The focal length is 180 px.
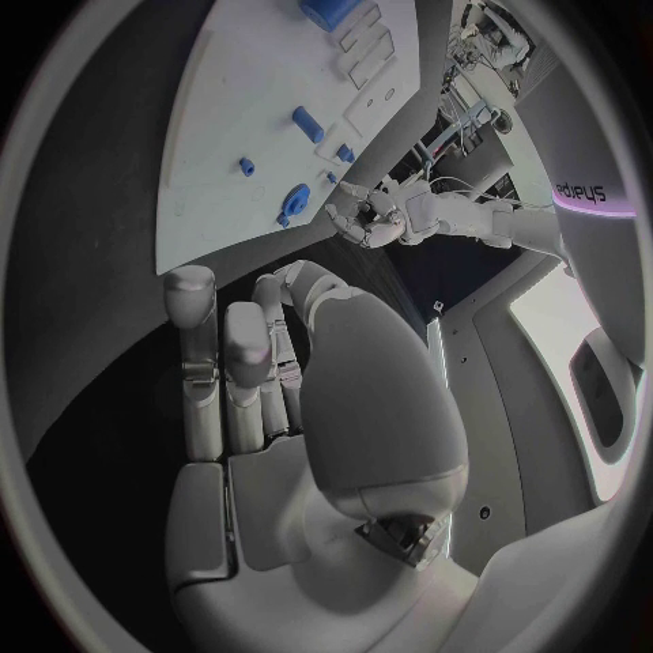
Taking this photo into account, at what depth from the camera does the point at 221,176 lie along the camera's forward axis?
13.8 centimetres

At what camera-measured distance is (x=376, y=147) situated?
0.375 m

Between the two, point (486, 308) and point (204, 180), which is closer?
point (204, 180)

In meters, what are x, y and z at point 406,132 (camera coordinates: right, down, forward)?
(0.249, -0.457, 0.391)

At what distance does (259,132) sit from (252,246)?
0.228m

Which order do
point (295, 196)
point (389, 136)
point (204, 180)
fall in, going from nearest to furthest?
point (204, 180)
point (295, 196)
point (389, 136)

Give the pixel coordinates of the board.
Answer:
(233, 110)

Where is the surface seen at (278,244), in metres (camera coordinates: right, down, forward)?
(-0.110, -0.167, 0.441)

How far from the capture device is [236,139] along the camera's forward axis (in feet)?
0.389

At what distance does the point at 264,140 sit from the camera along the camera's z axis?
0.145 meters

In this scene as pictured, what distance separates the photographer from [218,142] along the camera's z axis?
10.7 cm

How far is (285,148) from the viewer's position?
0.583ft

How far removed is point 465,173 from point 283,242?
1535 mm

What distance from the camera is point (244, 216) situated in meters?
0.235

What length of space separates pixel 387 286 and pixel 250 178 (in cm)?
217.1

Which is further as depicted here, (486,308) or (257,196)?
(486,308)

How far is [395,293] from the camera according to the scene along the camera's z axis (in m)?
2.302

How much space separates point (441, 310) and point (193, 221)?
11.586ft
